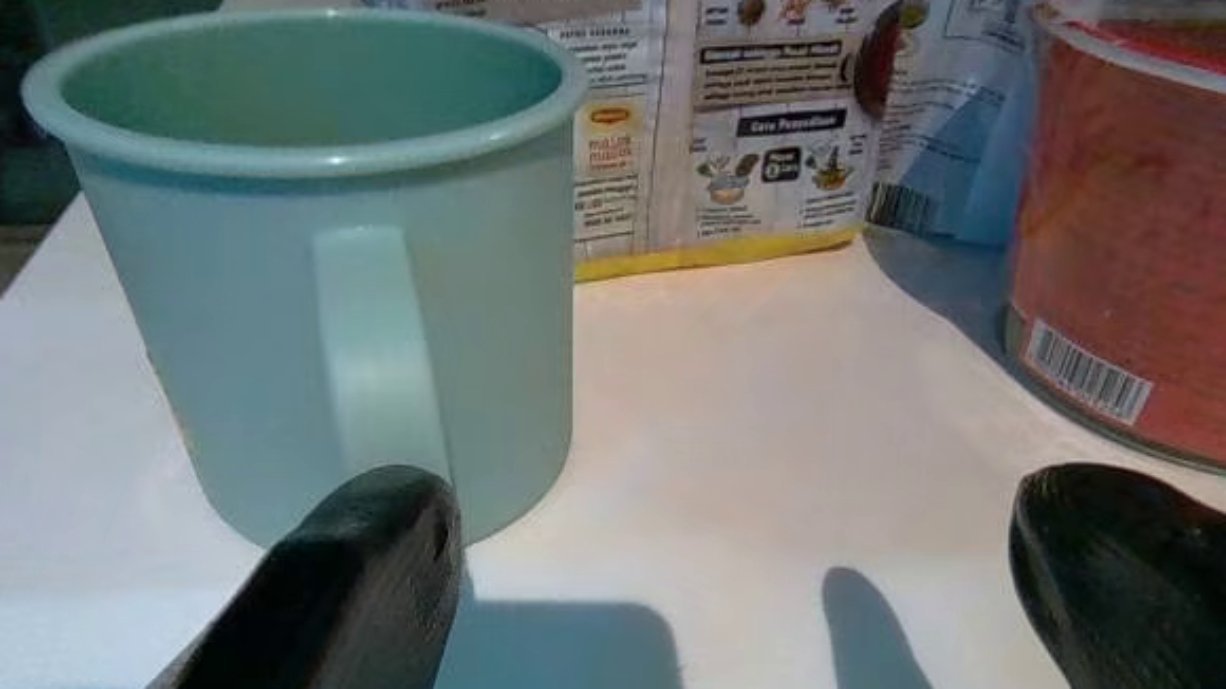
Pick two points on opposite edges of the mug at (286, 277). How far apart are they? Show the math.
Physical span ~ 7.0 cm
Endpoints: (119, 281), (571, 272)
Apparent span = sqrt((571 - 119)**2 + (281 - 272)**2) = 452 px
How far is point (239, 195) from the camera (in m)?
0.108
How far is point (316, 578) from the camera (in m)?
0.071
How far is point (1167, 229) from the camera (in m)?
0.170
